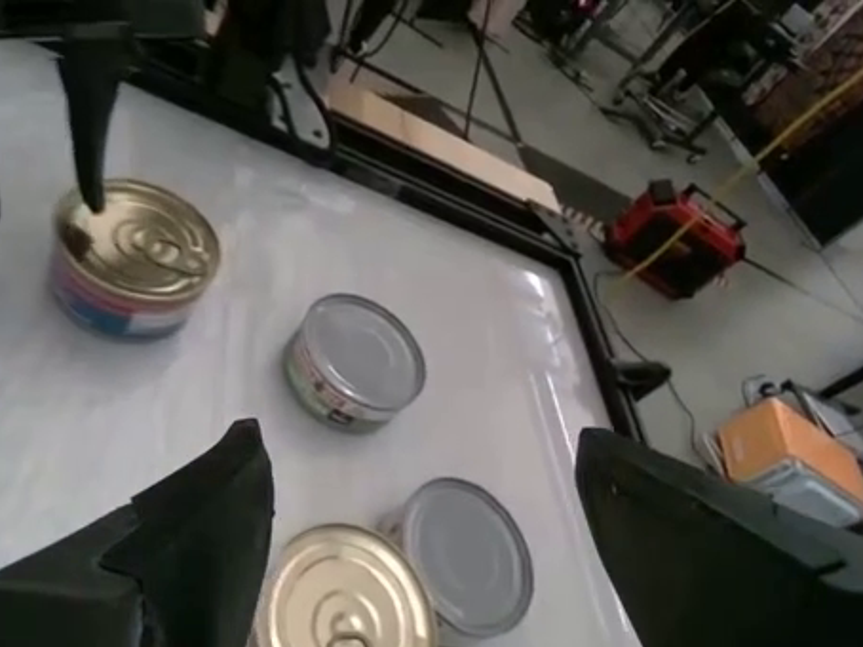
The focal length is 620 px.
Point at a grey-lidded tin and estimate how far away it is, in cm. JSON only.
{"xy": [356, 362], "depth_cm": 36.7}
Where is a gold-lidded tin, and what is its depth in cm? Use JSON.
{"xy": [135, 254], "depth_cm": 31.9}
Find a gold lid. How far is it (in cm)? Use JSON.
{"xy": [343, 630], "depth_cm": 25.5}
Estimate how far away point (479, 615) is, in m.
0.308
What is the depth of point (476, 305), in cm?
52.7
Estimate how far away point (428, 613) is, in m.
0.275
